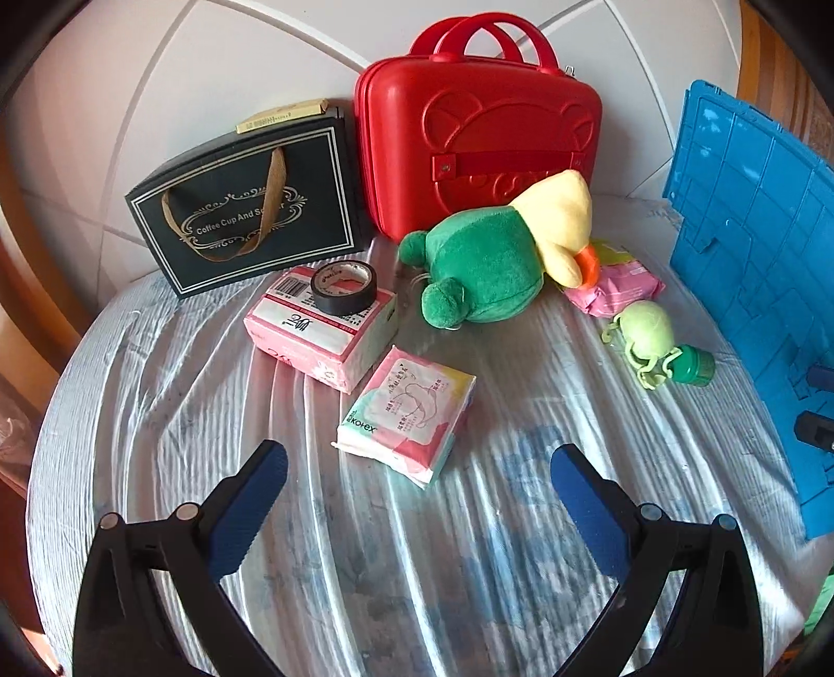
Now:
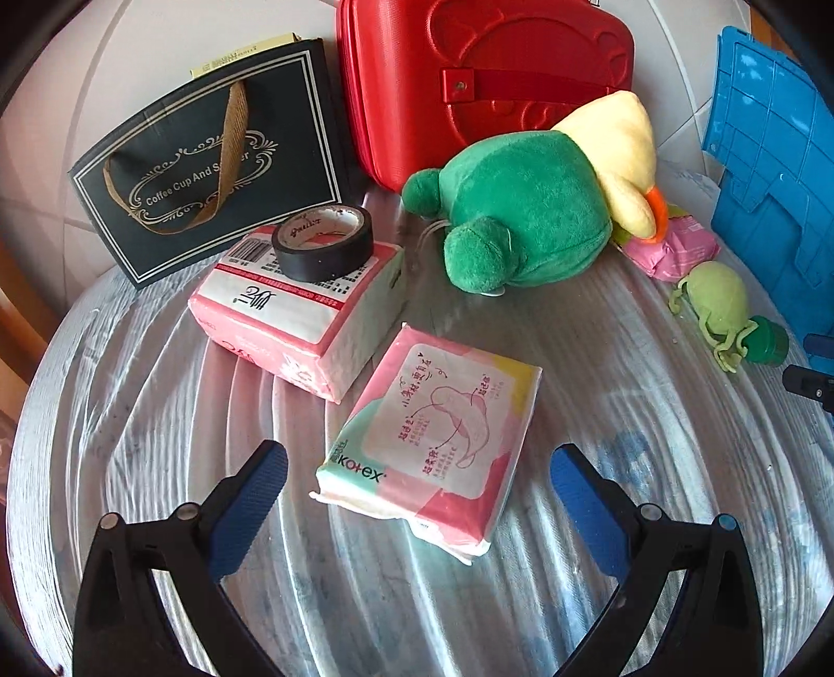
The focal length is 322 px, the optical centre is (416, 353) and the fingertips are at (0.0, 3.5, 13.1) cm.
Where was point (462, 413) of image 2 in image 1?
[422, 399]
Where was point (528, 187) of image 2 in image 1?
[479, 258]
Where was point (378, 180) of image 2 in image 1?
[383, 232]
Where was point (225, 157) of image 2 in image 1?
[267, 207]
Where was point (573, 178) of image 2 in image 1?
[512, 249]
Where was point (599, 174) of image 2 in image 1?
[537, 242]
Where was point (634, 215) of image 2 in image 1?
[561, 272]
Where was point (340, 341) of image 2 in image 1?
[353, 355]
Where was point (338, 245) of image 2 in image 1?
[354, 294]
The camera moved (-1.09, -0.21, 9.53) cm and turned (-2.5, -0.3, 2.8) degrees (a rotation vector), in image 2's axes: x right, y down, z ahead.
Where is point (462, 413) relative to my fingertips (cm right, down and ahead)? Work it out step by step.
Same point in image 1: (422, 399)
Lens distortion: small
Corrected for the turn = (422, 399) rotated by (2.5, 0.3, -2.8) degrees = (426, 384)
Parallax in x = 426 − 462 = -36 px
Pixels from centre = 426 − 416 = 10 px
Depth = (focal length × move right − pixels from centre × move ahead) ÷ parallax = (322 × (-1.09) − 10 × 9.53) ÷ (-36) = (-350.98 − 95.3) ÷ (-36) = -446.28 ÷ (-36) = 12.4 cm
Right of the camera = (x − centre x) × depth ÷ focal length = (462 − 416) × 12.4 ÷ 322 = 1.8 cm
Down from the camera = (y − centre y) × depth ÷ focal length = (413 − 353) × 12.4 ÷ 322 = 2.3 cm
Offset = (right, down, depth) − fingertips = (1.8, 2.3, 12.4) − (0.0, 3.5, 13.1) = (1.8, -1.2, -0.7) cm
Would closing now pinch that exact spot? maybe
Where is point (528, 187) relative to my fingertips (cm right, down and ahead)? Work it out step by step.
Same point in image 1: (479, 258)
Lens distortion: too large to triangulate
Estimated depth ≈ 14.5 cm
Right of the camera ≈ 5.9 cm
Down from the camera ≈ -8.7 cm
Offset = (right, down, depth) − fingertips = (5.9, -8.7, 14.5) − (0.0, 3.5, 13.1) = (5.9, -12.2, 1.4) cm
Would closing now pinch that exact spot? no
